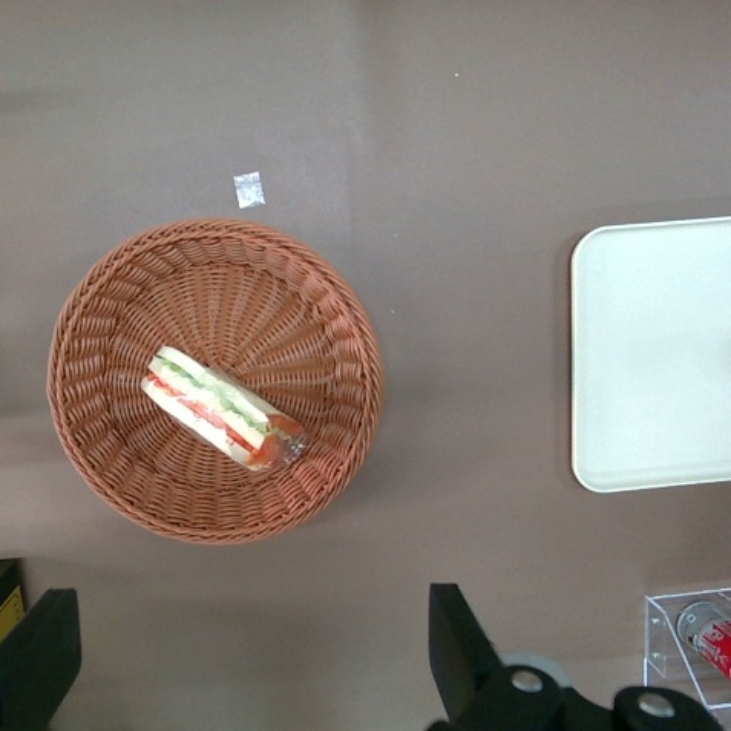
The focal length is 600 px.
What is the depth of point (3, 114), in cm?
53.3
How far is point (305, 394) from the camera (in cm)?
57.0
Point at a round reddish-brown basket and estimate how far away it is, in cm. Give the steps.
Position in the image: (227, 284)
Edge pixels: (48, 381), (382, 381)
Span in pixels = 382 - 48 = 334 px
Real span ≈ 29.4 cm
Distance from the camera = focal length × real span / span in pixels = 600 × 29.4 / 334 = 52.8 cm
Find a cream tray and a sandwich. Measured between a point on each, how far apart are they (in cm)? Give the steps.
Cream tray: at (675, 354), depth ≈ 58.2 cm
Sandwich: at (221, 409), depth ≈ 48.6 cm
Gap across the image ≈ 43.7 cm
Depth gap = 58.2 - 48.6 = 9.6 cm
Distance = √(gap across the image² + depth gap²) = √(43.7² + 9.6²) = 44.7 cm
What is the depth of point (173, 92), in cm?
53.4
